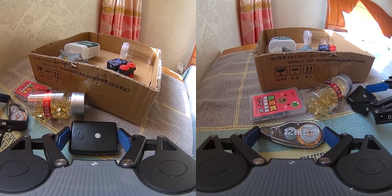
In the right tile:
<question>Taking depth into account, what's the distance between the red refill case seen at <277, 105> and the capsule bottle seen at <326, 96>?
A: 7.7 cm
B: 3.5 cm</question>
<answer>A</answer>
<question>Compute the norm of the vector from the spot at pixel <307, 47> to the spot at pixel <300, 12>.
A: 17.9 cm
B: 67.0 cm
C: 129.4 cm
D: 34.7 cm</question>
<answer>C</answer>
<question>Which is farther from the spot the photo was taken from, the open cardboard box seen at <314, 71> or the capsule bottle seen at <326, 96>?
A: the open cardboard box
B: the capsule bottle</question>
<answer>A</answer>
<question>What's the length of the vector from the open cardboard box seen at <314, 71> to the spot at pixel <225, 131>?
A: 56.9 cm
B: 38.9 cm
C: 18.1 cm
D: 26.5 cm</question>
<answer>C</answer>
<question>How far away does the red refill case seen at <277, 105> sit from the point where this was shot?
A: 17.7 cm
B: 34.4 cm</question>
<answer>A</answer>
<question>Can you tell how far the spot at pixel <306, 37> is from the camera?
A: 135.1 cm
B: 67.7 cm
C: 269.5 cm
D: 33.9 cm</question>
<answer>D</answer>
